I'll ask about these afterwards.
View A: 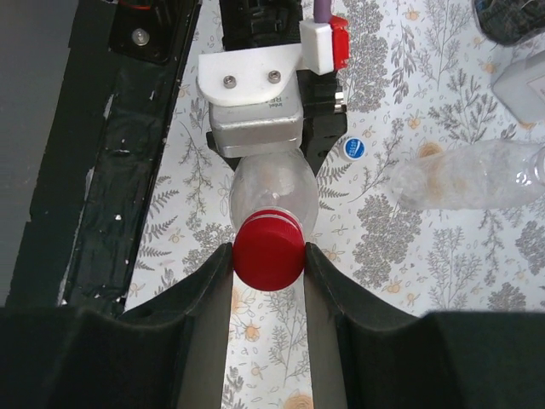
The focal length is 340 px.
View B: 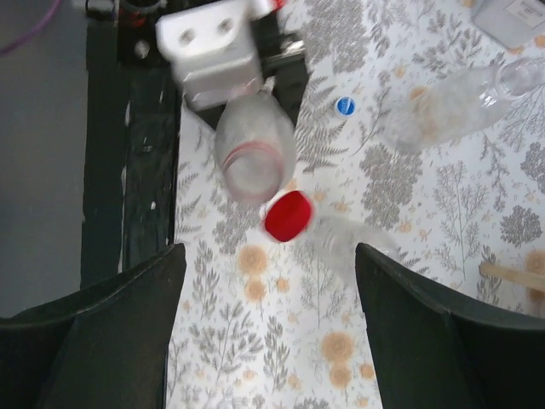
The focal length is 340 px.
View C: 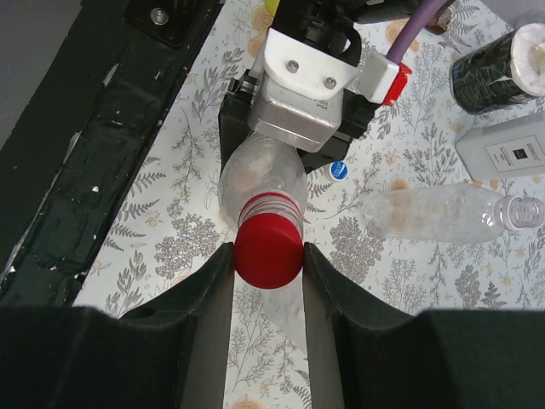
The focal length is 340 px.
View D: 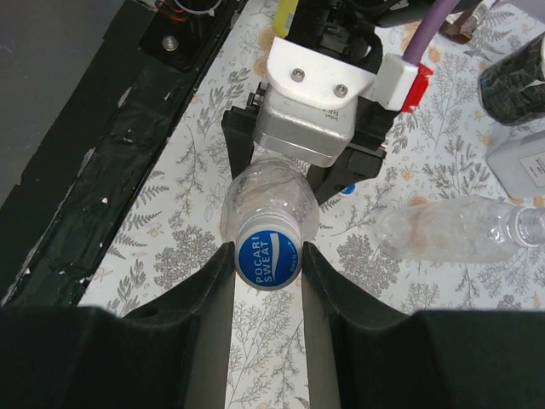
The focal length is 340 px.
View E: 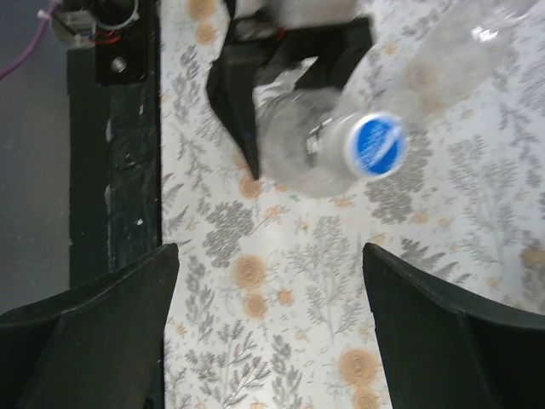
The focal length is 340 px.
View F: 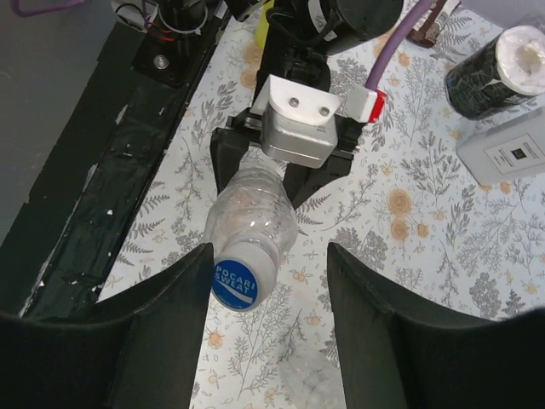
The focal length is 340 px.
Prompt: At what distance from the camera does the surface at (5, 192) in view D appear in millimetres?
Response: 377 mm

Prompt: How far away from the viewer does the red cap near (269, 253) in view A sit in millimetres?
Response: 140 mm

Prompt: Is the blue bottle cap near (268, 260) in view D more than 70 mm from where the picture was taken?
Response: Yes

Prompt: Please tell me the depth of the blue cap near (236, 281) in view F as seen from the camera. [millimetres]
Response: 165 mm

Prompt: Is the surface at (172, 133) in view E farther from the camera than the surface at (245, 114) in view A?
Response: Yes

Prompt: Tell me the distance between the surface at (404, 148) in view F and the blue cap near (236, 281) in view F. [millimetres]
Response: 431 mm

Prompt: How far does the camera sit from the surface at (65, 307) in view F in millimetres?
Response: 398 mm

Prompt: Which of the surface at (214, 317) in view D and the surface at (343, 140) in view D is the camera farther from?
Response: The surface at (343, 140) in view D

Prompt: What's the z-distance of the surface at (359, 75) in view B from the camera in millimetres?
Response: 467 mm

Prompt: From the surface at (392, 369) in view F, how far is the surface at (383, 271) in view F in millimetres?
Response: 440 mm

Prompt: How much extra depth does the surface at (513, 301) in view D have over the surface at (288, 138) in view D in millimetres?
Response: 313 mm

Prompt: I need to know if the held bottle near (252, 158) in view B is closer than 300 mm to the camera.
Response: Yes

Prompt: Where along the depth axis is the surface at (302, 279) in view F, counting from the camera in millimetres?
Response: 456 mm

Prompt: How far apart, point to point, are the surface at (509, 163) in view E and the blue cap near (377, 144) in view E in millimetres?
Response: 359 mm

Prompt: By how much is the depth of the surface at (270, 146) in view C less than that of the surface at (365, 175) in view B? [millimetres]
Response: 268 mm

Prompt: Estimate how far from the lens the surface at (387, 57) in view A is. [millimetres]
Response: 438 mm

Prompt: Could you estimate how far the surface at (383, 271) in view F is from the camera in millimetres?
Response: 480 mm

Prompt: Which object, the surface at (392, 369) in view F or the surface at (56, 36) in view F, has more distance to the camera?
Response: The surface at (56, 36) in view F

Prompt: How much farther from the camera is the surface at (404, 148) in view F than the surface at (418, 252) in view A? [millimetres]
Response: 73 mm

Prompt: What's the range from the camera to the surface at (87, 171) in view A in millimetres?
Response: 383 mm

